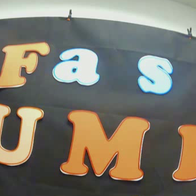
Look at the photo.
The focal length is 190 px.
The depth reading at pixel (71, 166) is 28.5 inches.
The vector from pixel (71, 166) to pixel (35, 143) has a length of 7.7 inches.
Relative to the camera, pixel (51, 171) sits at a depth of 28.4 inches.
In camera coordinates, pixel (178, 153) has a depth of 29.5 inches.
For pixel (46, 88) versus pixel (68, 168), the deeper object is pixel (46, 88).
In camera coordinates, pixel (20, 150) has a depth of 29.3 inches.
